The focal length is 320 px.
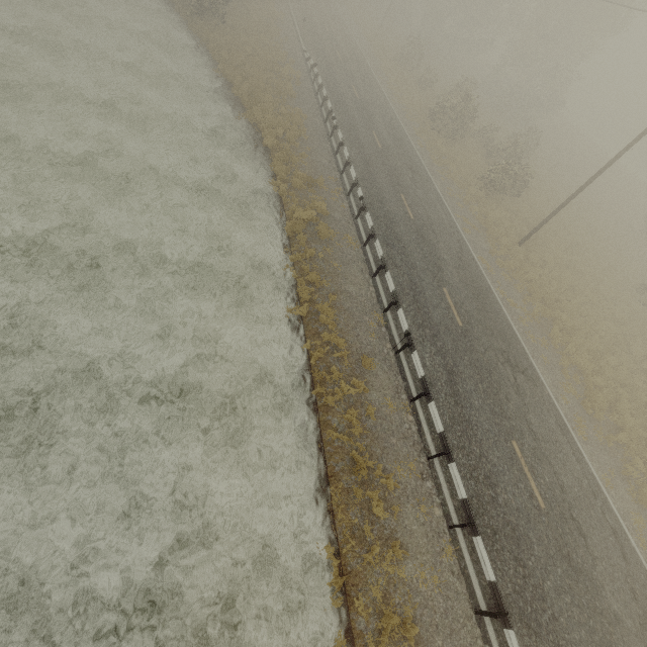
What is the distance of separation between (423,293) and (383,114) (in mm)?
19124

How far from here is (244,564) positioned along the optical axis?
8320 millimetres

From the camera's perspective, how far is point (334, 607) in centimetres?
827

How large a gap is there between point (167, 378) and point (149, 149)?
12390 millimetres

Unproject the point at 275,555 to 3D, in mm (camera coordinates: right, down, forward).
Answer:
(-1280, 6186, 8625)

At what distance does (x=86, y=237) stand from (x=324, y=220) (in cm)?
1010

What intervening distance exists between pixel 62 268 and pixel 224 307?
5.56 meters

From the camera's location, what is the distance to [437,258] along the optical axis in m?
17.4

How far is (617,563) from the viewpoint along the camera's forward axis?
1087 cm

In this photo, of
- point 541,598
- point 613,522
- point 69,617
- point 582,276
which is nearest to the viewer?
point 69,617

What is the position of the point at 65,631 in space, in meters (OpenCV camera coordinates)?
(-5.40, 6.44, 6.77)

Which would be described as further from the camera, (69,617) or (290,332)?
(290,332)

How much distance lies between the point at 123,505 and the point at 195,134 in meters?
17.9

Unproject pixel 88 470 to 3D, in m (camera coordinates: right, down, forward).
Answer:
(-6.06, 3.79, 8.34)

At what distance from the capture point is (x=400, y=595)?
28.1 ft

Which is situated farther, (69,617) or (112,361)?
(112,361)

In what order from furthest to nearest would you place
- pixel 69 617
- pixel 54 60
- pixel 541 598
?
pixel 54 60 > pixel 541 598 > pixel 69 617

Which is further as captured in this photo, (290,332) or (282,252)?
(282,252)

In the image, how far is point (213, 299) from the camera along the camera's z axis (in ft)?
40.7

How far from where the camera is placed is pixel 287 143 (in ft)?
59.7

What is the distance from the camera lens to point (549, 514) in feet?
36.1

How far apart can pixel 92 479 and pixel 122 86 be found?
20533 millimetres
